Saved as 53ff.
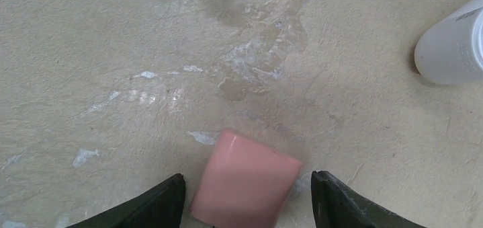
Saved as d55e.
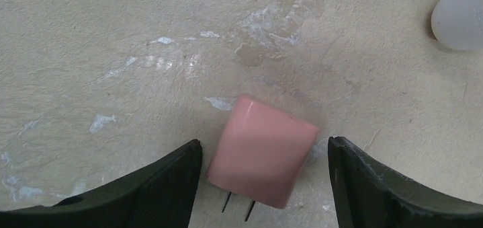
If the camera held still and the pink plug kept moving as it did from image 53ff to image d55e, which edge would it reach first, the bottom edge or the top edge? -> the top edge
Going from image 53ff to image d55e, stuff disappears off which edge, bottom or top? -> top
